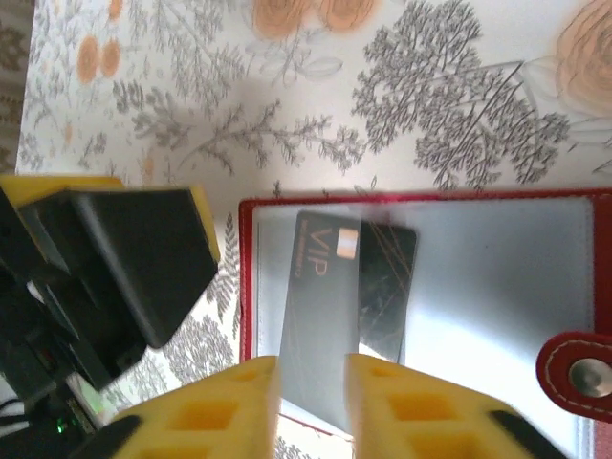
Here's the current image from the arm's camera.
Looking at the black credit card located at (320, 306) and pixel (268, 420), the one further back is the black credit card located at (320, 306).
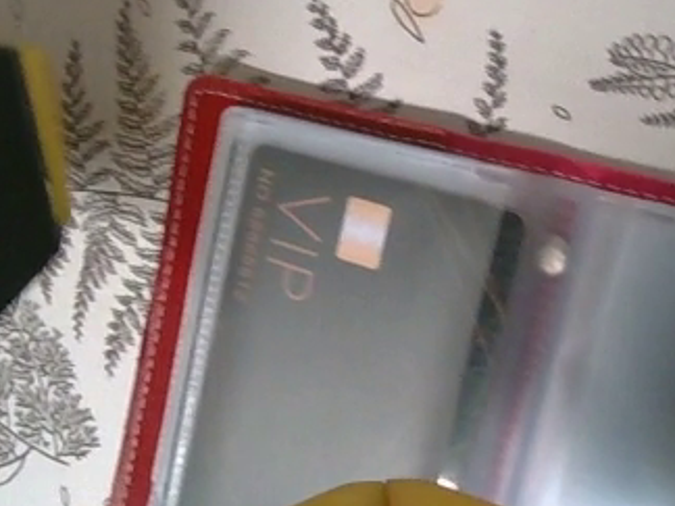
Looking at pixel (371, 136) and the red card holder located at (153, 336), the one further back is the red card holder located at (153, 336).
